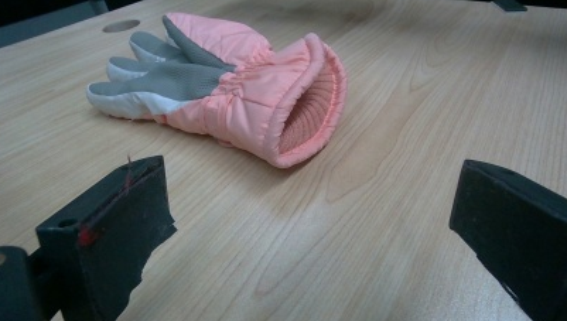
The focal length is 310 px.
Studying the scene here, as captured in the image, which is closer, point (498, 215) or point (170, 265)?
point (498, 215)

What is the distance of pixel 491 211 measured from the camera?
77 millimetres

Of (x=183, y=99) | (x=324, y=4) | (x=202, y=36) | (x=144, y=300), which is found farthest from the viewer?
(x=324, y=4)

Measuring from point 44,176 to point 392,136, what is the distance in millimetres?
224

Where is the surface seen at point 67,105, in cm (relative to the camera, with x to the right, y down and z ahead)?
(-18.7, -4.8, 26.2)

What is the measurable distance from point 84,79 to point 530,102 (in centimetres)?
37.9

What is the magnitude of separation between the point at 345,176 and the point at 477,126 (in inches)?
3.84

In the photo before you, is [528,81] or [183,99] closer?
[183,99]

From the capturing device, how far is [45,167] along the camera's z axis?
201 millimetres

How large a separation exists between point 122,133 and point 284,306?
173 millimetres

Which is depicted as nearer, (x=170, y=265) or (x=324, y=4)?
(x=170, y=265)

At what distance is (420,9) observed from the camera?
37.1 cm

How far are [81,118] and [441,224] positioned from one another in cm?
26.5

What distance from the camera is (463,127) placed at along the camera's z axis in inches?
7.77

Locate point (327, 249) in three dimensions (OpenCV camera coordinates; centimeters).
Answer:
(2.0, 4.1, 14.0)

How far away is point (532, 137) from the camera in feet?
0.61

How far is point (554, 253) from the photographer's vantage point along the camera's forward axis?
61mm

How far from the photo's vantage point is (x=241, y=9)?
0.43 meters

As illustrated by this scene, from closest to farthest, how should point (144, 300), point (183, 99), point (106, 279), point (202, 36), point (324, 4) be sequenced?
point (106, 279) → point (144, 300) → point (183, 99) → point (202, 36) → point (324, 4)

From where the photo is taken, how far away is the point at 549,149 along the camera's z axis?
17.7cm

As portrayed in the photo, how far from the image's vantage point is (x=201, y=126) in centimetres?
19.7

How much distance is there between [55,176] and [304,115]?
0.533 feet

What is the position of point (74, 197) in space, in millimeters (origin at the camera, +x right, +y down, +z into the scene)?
(-122, 22, 177)
